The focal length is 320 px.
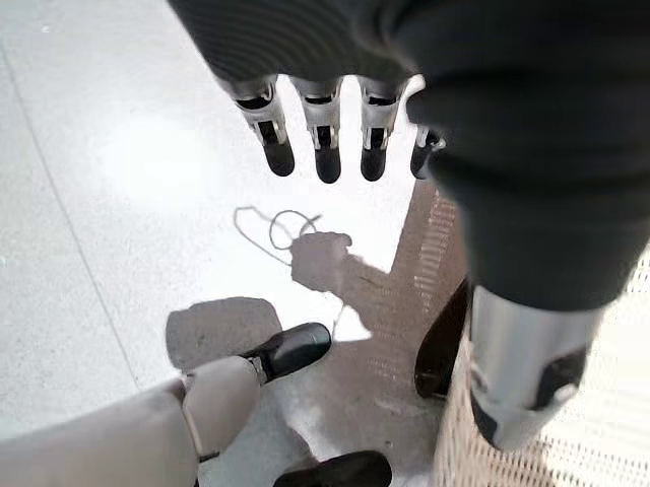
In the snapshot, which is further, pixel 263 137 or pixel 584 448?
pixel 584 448

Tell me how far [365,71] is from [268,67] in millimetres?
26

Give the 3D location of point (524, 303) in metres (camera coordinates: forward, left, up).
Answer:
(0.073, -0.044, -0.010)

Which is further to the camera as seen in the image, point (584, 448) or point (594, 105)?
point (584, 448)

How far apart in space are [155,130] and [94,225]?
0.633ft

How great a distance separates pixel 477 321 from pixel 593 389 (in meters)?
0.320

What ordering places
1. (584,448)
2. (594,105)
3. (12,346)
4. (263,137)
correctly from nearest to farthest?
(594,105) → (263,137) → (584,448) → (12,346)

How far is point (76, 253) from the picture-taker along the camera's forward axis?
523mm

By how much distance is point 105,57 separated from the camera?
565 millimetres

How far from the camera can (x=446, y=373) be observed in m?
0.535

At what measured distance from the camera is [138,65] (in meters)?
0.570

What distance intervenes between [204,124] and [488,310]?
614mm

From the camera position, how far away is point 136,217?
539mm

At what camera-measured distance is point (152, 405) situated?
0.245m

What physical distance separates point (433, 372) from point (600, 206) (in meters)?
0.540

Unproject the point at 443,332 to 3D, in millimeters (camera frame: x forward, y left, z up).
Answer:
(548, -192, -122)

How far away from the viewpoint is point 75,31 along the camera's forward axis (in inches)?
22.23

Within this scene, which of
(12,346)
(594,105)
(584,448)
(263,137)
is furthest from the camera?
(12,346)

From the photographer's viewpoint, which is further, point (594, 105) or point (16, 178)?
point (16, 178)

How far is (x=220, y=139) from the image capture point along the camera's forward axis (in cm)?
57.0

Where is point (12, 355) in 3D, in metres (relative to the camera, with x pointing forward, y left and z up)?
(0.495, 0.500, -0.147)

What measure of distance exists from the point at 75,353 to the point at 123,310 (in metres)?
0.094

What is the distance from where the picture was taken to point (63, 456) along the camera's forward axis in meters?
0.184
